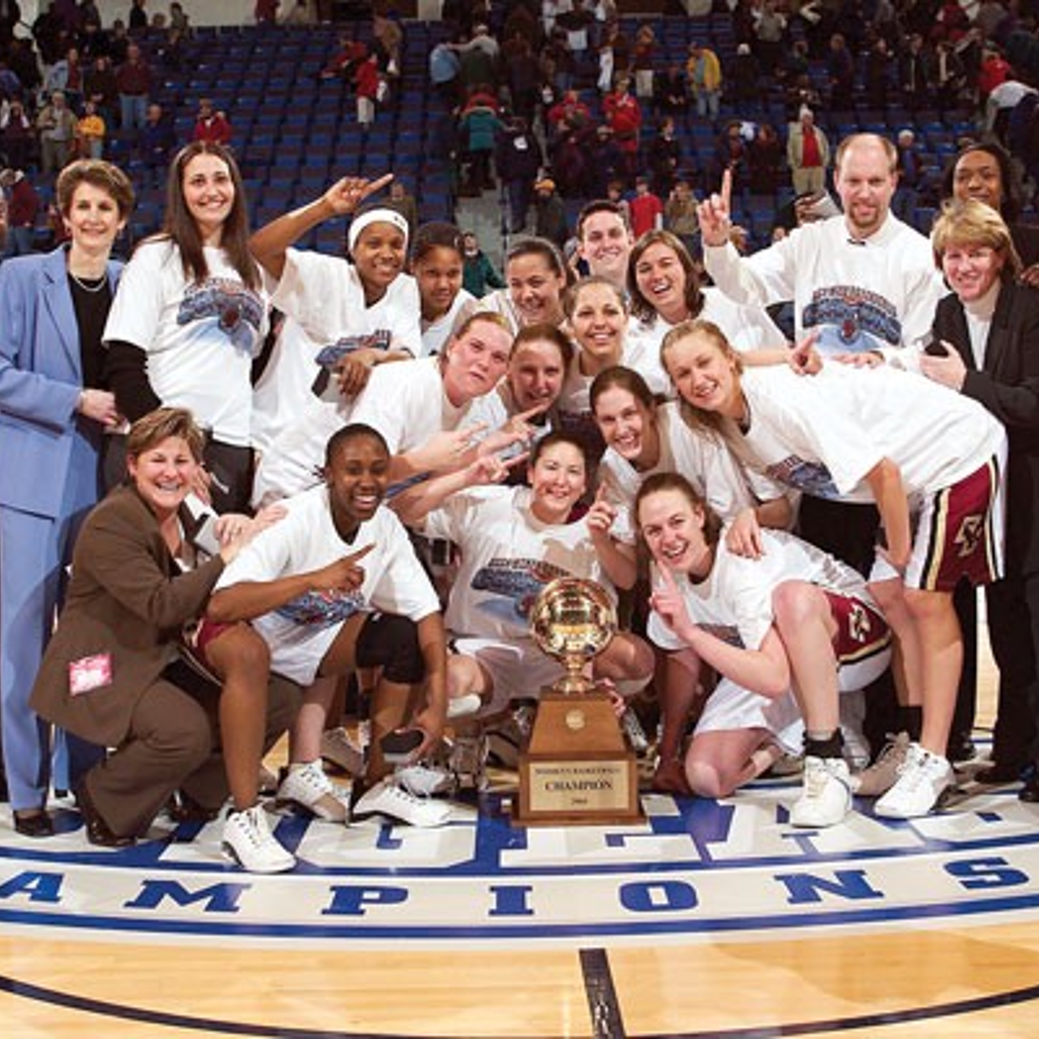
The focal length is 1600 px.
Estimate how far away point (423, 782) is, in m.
4.656
